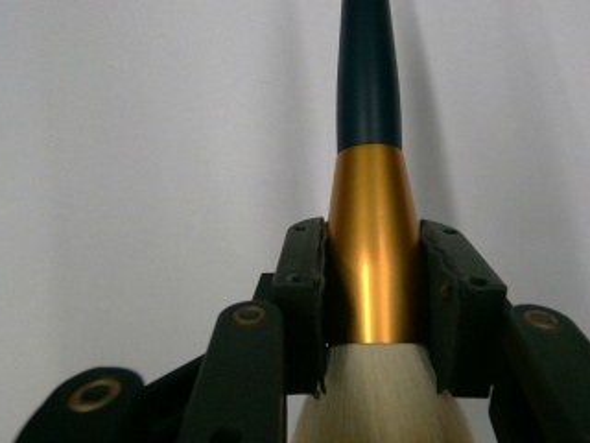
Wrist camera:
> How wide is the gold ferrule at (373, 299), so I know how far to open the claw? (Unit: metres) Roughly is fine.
Probably around 0.02 metres.
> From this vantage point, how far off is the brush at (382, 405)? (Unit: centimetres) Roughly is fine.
I'd say 7 centimetres.
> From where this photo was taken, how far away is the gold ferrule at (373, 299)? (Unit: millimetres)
Around 81 millimetres.
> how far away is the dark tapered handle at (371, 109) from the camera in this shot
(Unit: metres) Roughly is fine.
0.09 metres from the camera.
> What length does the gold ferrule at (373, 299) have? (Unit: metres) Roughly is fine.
I'd say 0.04 metres.
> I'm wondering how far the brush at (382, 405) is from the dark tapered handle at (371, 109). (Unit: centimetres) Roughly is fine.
Estimated: 6 centimetres.
